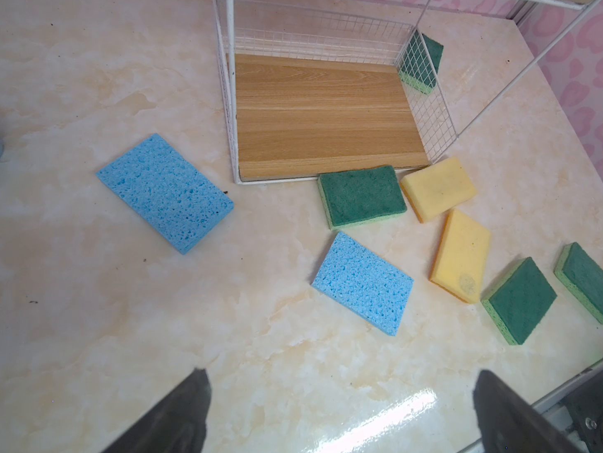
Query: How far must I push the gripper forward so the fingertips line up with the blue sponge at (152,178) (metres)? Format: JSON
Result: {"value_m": 0.237}
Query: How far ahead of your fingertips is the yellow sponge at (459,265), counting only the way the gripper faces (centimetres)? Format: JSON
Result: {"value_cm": 26.5}
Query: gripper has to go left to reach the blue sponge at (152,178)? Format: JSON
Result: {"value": true}
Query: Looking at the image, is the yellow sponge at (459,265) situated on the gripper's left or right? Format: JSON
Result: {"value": "right"}
